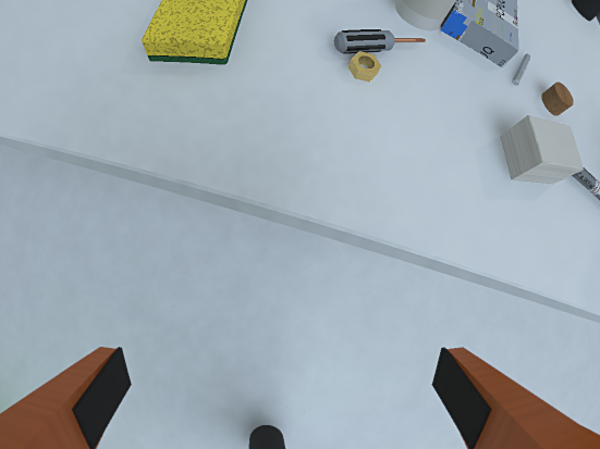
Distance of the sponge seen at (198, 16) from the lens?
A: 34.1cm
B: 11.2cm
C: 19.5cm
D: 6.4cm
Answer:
C
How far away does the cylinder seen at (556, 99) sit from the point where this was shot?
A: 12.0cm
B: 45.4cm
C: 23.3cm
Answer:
C
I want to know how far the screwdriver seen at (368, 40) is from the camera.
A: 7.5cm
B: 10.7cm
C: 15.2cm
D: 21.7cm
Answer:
D
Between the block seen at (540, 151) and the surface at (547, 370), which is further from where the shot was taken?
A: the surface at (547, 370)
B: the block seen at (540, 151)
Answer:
A
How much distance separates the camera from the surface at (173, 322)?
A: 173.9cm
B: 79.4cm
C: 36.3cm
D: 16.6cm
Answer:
B
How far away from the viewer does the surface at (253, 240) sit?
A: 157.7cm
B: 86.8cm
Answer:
B
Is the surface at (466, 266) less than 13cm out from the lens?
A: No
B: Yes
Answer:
A
